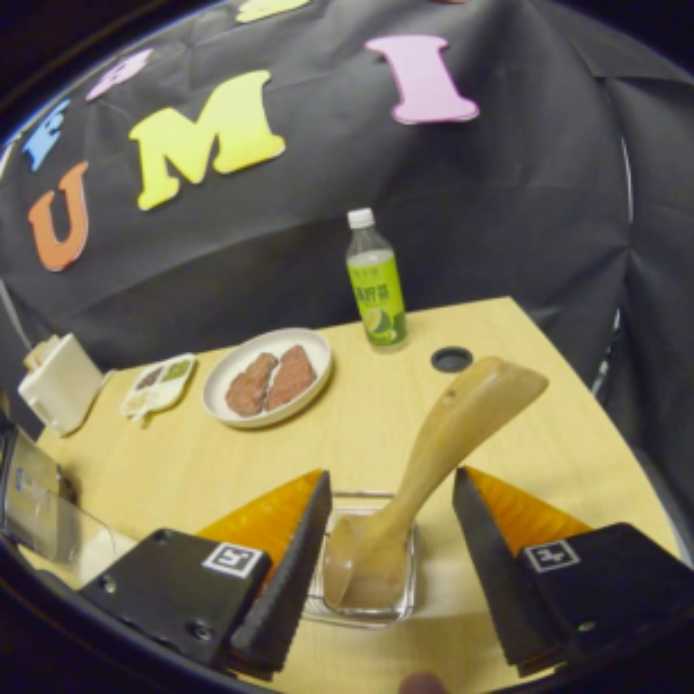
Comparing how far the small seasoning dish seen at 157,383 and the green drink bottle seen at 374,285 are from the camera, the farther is the small seasoning dish.
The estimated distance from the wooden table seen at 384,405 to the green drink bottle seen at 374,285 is 6 inches.
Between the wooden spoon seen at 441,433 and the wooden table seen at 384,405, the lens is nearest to the wooden spoon.
